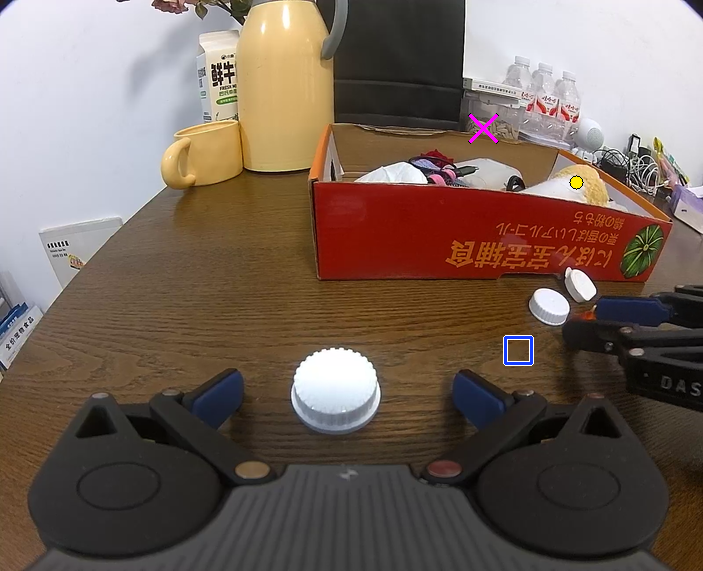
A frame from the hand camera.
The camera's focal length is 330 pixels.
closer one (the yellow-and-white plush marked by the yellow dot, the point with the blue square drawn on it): the point with the blue square drawn on it
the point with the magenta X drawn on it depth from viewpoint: 50cm
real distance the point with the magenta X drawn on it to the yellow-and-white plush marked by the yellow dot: 35cm
